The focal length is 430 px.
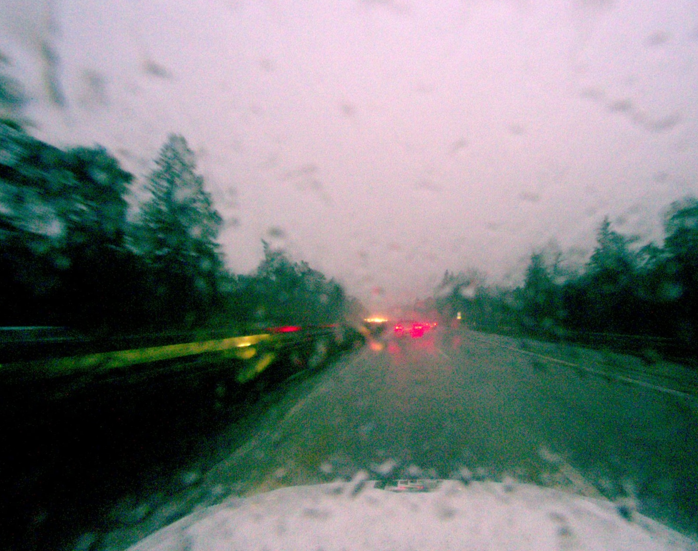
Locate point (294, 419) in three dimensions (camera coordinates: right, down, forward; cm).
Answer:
(-85, 231, 687)

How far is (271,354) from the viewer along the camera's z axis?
443 inches

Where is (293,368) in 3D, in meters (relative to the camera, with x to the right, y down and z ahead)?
(-1.48, 2.55, 11.82)

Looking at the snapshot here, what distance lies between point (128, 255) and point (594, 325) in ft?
136

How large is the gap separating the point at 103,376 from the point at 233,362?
3289mm

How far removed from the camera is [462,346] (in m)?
76.3

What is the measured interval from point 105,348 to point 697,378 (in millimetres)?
16147

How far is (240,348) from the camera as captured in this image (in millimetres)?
10268

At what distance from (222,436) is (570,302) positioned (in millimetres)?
34024

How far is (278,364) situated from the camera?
1231cm

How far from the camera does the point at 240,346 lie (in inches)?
416

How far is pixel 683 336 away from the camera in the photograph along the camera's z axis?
12936 millimetres

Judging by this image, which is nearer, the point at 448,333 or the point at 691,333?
the point at 691,333

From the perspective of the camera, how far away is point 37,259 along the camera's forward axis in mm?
34123

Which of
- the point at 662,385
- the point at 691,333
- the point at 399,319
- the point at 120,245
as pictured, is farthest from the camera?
the point at 120,245

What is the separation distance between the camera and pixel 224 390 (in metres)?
7.79

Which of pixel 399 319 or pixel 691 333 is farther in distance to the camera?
pixel 399 319

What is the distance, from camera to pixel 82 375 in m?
6.56

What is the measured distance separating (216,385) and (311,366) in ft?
19.4

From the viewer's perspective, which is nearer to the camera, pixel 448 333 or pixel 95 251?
pixel 95 251

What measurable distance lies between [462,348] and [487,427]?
7407 centimetres

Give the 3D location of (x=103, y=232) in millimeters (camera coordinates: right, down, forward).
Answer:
(-21515, -3541, 41859)

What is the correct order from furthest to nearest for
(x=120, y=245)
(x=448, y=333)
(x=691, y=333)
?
1. (x=448, y=333)
2. (x=120, y=245)
3. (x=691, y=333)
